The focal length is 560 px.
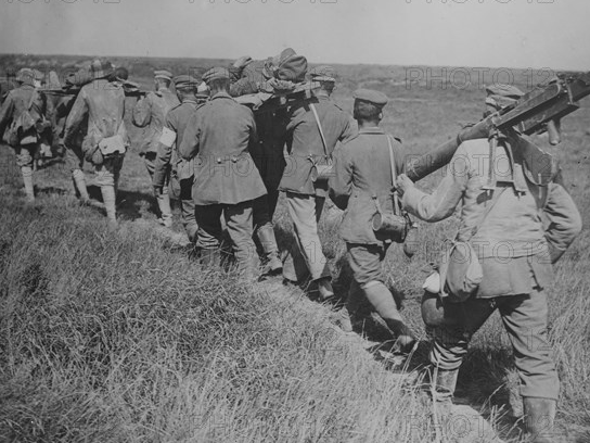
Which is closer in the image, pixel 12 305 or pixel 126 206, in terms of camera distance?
pixel 12 305

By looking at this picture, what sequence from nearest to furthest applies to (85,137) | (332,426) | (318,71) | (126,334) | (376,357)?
(332,426) → (126,334) → (376,357) → (318,71) → (85,137)

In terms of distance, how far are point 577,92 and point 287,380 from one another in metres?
2.24

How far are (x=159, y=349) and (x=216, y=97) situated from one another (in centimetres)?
277

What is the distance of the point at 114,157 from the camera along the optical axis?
820 cm

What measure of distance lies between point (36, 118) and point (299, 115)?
19.9 feet

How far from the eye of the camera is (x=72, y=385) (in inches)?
124

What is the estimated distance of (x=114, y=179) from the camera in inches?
326

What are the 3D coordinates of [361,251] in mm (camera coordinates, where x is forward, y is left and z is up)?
(4669, -554, -248)

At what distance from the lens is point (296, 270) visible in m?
5.96

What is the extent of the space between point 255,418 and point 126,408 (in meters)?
0.71

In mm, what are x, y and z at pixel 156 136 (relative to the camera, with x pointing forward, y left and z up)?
(8368, 2062, 1270)

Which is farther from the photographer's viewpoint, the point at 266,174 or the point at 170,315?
the point at 266,174

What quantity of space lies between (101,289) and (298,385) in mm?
1619

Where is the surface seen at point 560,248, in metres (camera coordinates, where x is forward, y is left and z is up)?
(3.46, -1.63, -0.16)

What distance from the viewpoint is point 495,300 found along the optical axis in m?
3.37

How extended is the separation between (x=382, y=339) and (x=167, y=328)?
203cm

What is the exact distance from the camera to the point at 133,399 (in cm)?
311

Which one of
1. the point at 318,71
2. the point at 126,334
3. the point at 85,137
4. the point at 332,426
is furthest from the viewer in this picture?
the point at 85,137

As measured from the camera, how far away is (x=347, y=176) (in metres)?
4.73

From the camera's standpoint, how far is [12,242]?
204 inches

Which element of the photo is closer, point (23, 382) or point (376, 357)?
point (23, 382)

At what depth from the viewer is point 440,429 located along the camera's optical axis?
3194 mm
